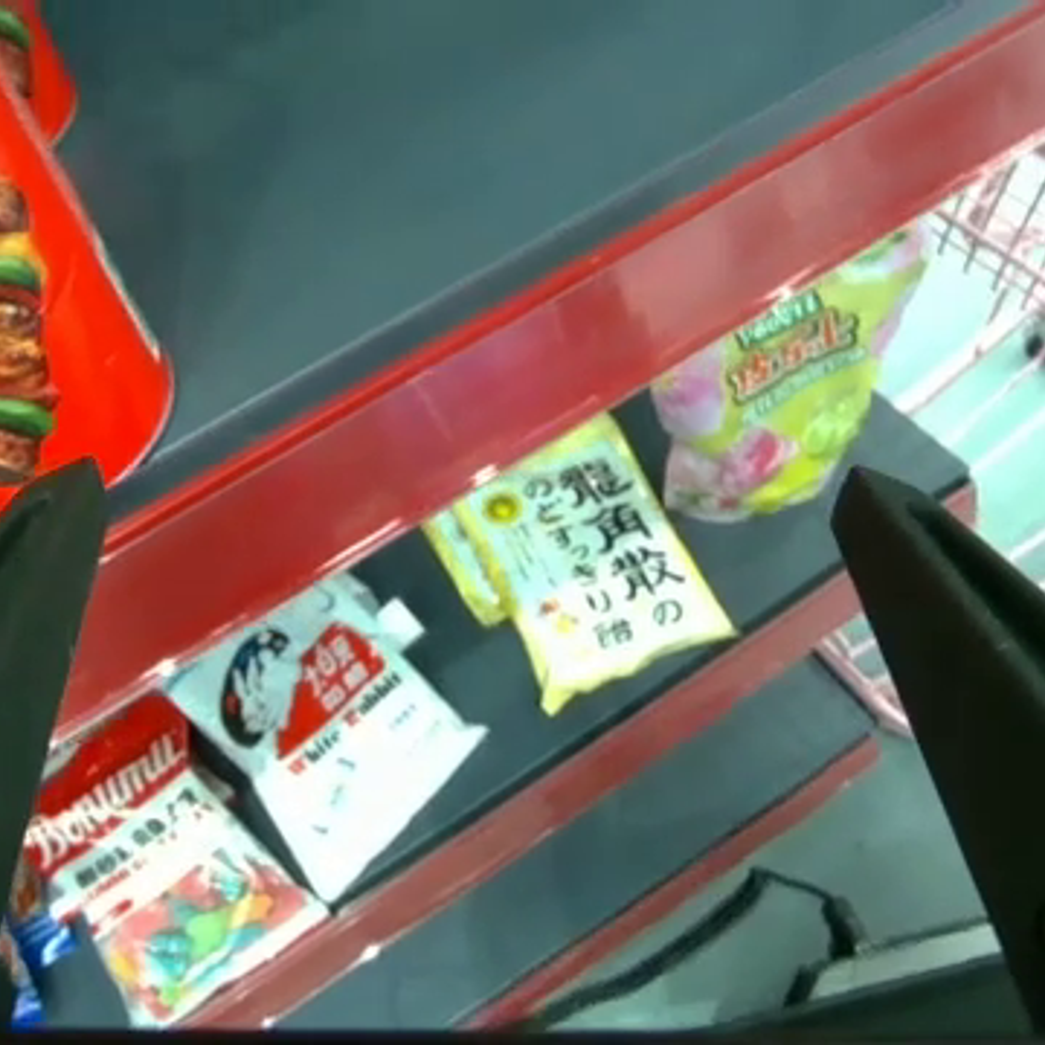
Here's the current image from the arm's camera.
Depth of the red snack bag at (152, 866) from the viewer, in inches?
22 inches.

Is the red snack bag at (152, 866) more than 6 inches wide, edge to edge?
No.

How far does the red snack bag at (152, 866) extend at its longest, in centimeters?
16 centimeters.

